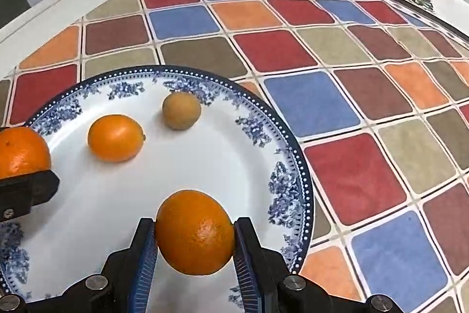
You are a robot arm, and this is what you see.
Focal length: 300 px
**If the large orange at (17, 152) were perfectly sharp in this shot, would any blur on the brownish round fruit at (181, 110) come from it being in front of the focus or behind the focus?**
behind the focus

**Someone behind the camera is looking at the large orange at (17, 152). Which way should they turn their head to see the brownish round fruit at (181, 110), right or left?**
right

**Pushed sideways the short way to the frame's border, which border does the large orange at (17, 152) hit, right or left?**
left

